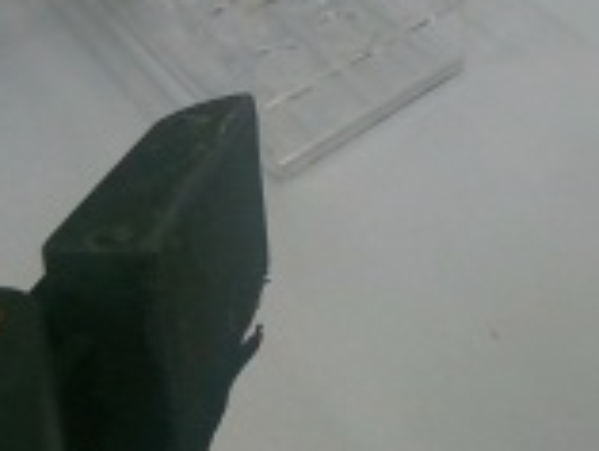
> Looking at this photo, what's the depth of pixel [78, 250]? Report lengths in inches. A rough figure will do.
3 inches.
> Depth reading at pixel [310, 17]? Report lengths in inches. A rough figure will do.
11 inches.
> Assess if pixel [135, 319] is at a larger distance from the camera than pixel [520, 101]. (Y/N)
N.
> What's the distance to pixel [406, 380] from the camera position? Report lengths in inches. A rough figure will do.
9 inches.
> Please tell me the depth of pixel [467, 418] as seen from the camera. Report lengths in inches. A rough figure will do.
9 inches.
